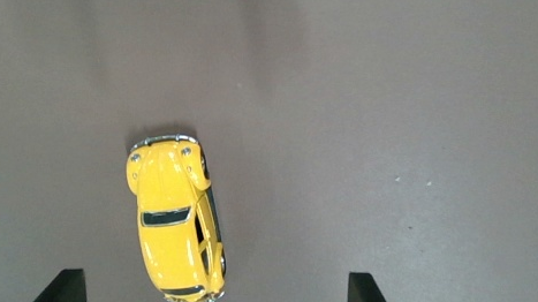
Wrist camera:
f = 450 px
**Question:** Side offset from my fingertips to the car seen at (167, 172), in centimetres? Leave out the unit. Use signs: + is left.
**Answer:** 3.6

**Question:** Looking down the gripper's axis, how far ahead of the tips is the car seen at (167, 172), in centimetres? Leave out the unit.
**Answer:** 9.7

